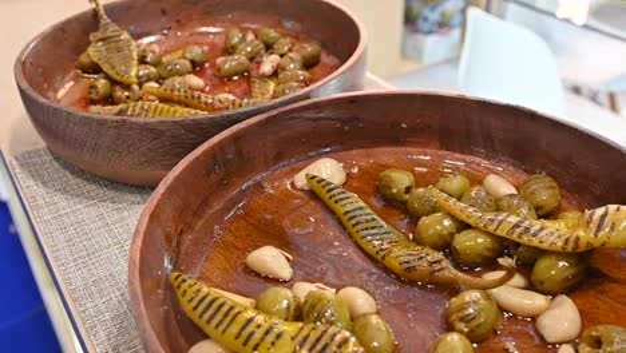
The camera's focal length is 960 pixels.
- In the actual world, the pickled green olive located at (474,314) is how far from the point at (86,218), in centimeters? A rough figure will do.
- The distance is about 23 centimeters.
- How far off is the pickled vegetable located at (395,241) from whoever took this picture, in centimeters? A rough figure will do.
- Its depth is about 43 centimeters.
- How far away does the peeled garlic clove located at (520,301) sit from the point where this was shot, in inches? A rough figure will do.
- The depth is 16 inches.
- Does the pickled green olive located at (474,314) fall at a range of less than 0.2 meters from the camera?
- No
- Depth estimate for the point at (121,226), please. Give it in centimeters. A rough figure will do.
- The camera is 51 centimeters from the point at (121,226).
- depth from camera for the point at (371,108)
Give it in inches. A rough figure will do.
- Estimated at 20 inches.
